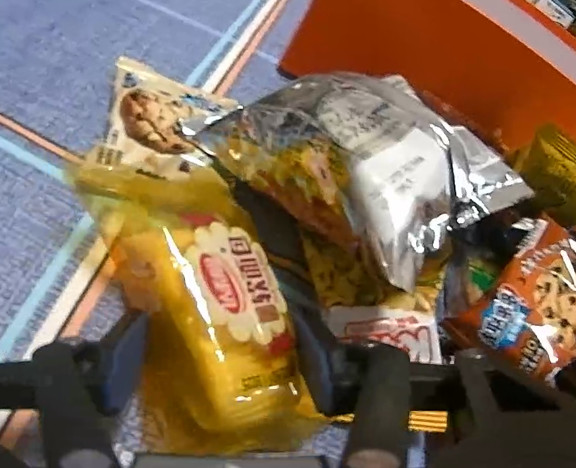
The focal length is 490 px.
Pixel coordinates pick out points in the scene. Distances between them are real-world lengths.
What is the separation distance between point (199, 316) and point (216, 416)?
28 millimetres

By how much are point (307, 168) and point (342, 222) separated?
2.2 centimetres

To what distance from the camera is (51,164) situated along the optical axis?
197mm

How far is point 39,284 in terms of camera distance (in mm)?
165

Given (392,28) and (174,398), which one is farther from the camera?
(392,28)

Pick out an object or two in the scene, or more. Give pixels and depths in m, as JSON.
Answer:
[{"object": "silver foil bag", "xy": [355, 172], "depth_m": 0.158}, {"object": "yellow bread packet", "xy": [226, 311], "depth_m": 0.134}]

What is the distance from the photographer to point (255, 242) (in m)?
0.154

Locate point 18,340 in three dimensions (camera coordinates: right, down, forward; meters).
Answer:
(-0.093, 0.039, 0.150)

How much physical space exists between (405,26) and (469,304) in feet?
0.527

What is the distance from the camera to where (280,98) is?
18.3 cm

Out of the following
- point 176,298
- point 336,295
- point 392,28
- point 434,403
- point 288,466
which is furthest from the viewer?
point 392,28

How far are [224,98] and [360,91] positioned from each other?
10.5cm

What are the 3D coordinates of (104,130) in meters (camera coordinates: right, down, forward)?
(-0.088, -0.050, 0.220)

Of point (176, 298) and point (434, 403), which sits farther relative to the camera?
point (176, 298)

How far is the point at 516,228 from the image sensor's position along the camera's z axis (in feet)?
0.736

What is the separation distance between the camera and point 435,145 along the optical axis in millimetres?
171

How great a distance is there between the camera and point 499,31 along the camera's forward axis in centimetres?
25.0

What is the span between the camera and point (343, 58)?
0.287 metres
